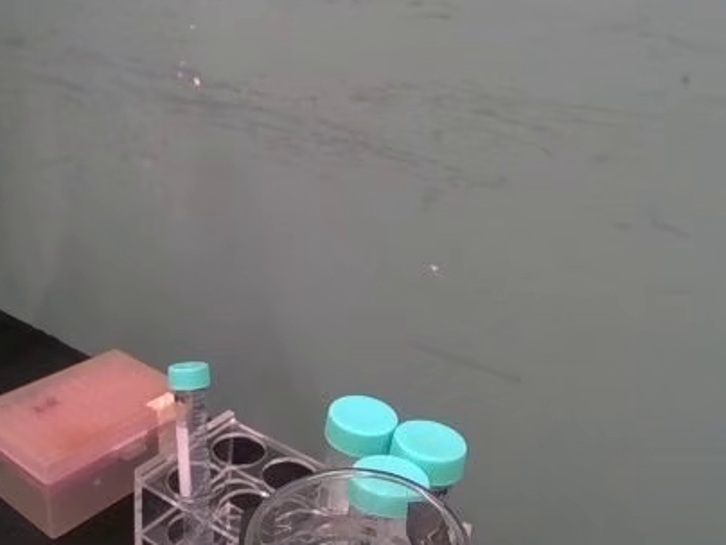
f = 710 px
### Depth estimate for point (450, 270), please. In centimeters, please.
That's 72.7 cm.

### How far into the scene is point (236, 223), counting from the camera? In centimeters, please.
Around 85.2 cm.

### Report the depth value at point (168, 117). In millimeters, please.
Roughly 861 mm from the viewpoint.

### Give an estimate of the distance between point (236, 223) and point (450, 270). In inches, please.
Somewhere around 10.9 in.

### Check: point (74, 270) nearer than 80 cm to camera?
no

